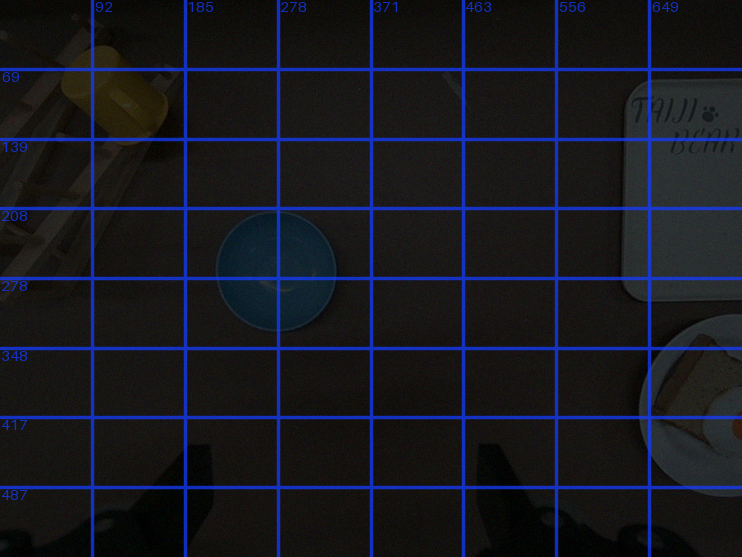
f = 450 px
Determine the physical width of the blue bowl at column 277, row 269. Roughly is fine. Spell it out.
fourteen centimetres
